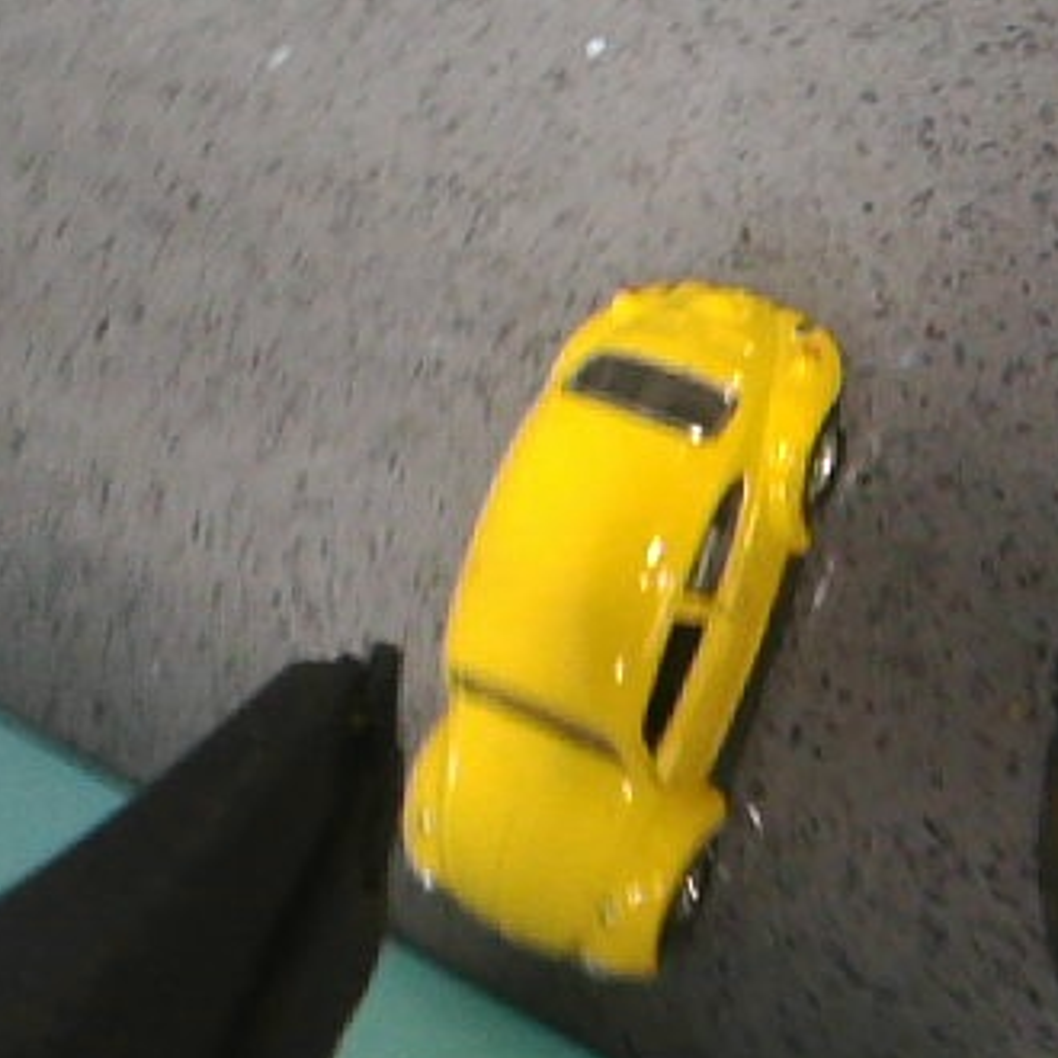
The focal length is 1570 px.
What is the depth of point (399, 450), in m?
0.29
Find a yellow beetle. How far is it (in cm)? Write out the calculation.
Location: (674, 456)
Edge pixels: (516, 939), (724, 285)
Size in the image = √((724 - 516)² + (939 - 285)²) = 686 px
Physical size ≈ 10.7 cm
Depth = focal length · physical size / size in the image = 1570 · 10.7 / 686 = 24.5 cm
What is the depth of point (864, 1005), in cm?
24.5
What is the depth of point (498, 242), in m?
0.29
